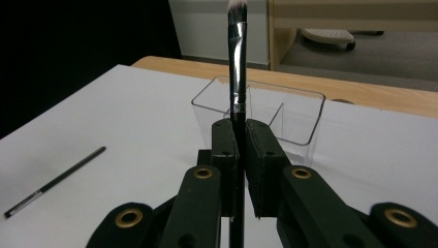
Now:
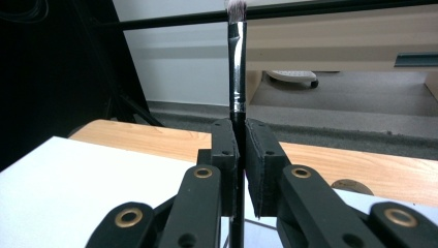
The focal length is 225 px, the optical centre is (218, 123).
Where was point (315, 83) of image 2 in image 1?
[351, 45]
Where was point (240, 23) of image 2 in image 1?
moved
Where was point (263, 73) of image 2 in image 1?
[298, 32]
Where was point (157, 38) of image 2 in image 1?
out of view
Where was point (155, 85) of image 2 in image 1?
[190, 39]
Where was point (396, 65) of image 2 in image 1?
out of view
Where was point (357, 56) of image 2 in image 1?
[400, 14]
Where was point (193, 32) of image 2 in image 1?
out of view
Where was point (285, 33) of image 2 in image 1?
out of view
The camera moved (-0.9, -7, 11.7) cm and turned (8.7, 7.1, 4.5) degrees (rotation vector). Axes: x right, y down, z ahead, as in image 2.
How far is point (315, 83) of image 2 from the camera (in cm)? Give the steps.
In image 1: (351, 45)
Lens distortion: small
Corrected for the turn = (351, 45) rotated by (-8.7, -7.1, -4.5) degrees = (307, 77)
Disparity in x = 307 - 315 = -8 px, too small to triangulate
Depth ≈ 169.8 cm
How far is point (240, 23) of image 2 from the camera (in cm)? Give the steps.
In image 1: it moved, so can't triangulate
Depth ≈ 8.9 cm
